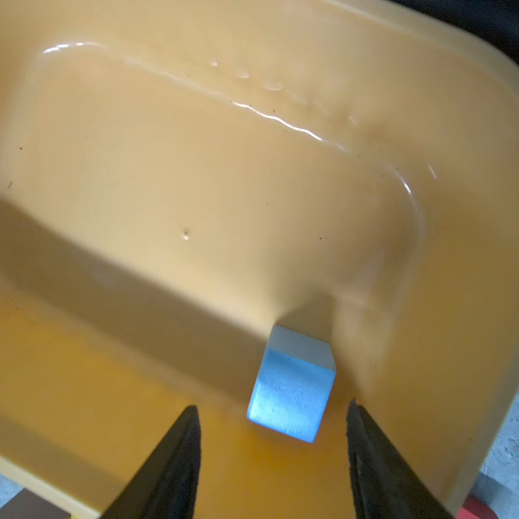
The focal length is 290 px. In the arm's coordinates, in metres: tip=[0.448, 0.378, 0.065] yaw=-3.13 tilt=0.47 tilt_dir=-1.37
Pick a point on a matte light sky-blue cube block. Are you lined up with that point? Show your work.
Matte light sky-blue cube block: pixel (296, 377)
Where the gripper would land: (273, 393)
Error right in the picture ≈ 0.008 m
Error up in the picture ≈ 0.007 m
Picture right, in the arm's axes = (cos(yaw), sin(yaw)) = (cos(-3.13), sin(-3.13)) = (-1.000, -0.012)
Picture up, in the arm's axes = (-sin(yaw), cos(yaw)) = (0.012, -1.000)
Move = error right × picture right + error up × picture up = 0.008 × (-1.000, -0.012) + 0.007 × (0.012, -1.000) = (-0.008, -0.007) m
Goal = tip + move = (0.448, 0.378) + (-0.008, -0.007) = (0.440, 0.371) m
Length of the move = √((-0.008)² + (-0.007)²) = 0.011 m
Lined up (within 0.02 m)? 0.011 < 0.02, so yes
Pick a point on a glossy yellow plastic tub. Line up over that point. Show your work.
Glossy yellow plastic tub: pixel (134, 180)
Where the gripper would land: (273, 393)
Error right in the picture ≈ -0.074 m
Error up in the picture ≈ 0.087 m
Picture right, in the arm's axes = (cos(yaw), sin(yaw)) = (cos(-3.13), sin(-3.13)) = (-1.000, -0.012)
Picture up, in the arm's axes = (-sin(yaw), cos(yaw)) = (0.012, -1.000)
Move = error right × picture right + error up × picture up = -0.074 × (-1.000, -0.012) + 0.087 × (0.012, -1.000) = (0.075, -0.086) m
Goal = tip + move = (0.448, 0.378) + (0.075, -0.086) = (0.523, 0.292) m
Length of the move = √(0.075² + (-0.086)²) = 0.114 m
Lined up before moving (within 0.02 m)? 0.114 ≥ 0.02, so no
